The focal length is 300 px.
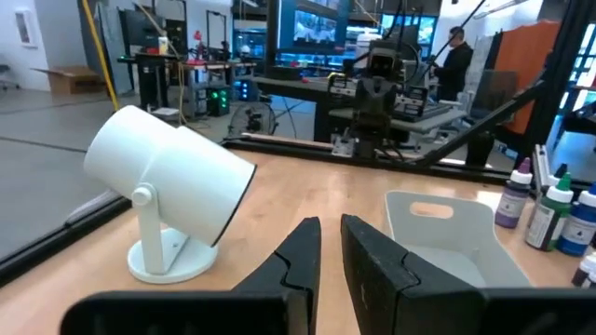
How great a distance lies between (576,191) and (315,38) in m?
1.149

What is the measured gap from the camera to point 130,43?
3436 millimetres

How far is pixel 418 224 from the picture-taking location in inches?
16.38

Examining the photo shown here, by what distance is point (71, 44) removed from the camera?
457.5 centimetres

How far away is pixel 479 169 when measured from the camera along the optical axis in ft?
2.456

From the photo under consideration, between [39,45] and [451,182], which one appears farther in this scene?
[39,45]

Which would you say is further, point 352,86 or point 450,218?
point 352,86

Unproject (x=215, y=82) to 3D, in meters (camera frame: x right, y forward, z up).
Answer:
(-1.195, 4.236, 1.244)

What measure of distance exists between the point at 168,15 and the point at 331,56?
10.851ft

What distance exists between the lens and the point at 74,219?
38.6cm

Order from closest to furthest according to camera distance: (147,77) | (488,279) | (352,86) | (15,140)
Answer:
(488,279)
(352,86)
(15,140)
(147,77)

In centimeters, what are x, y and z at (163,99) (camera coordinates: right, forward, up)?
(-171.2, 375.1, 89.5)

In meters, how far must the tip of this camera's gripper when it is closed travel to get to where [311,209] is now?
0.415

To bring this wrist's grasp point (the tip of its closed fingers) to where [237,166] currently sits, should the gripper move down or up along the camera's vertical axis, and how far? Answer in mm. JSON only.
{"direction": "up", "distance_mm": 24}

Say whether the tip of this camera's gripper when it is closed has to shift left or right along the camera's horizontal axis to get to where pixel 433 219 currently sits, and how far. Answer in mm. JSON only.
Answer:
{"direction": "right", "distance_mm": 172}

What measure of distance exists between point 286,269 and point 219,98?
14.606 ft

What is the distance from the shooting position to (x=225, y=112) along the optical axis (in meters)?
4.380

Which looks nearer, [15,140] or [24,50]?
[15,140]

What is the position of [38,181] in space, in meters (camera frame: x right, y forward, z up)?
(-1.897, 2.161, -0.082)

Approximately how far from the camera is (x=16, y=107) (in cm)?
404.1

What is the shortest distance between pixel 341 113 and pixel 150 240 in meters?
0.893

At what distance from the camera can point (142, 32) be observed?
11.526 ft

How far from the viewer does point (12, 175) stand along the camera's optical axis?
2.221 meters

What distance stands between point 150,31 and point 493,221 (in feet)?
13.659

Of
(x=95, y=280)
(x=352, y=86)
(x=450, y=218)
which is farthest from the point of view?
(x=352, y=86)

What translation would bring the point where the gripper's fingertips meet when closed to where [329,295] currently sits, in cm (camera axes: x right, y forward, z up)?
(2.2, 22.5, -12.0)

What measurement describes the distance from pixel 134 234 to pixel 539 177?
769 millimetres
